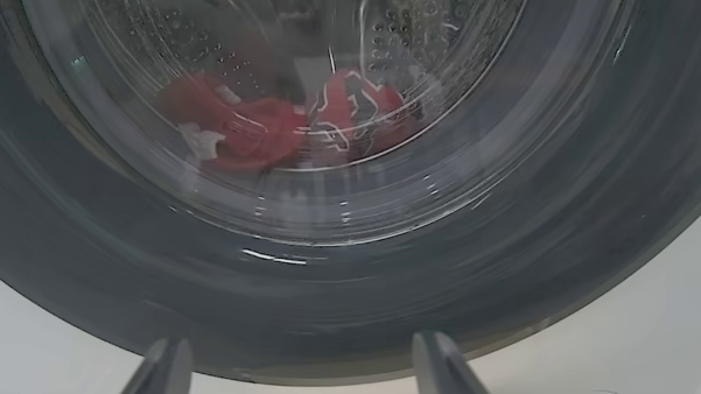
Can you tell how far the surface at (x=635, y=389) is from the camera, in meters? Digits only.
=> 0.452
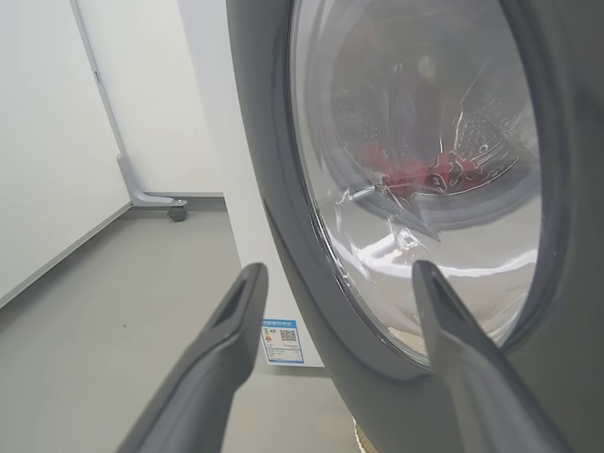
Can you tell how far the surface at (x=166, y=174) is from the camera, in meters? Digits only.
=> 1.222
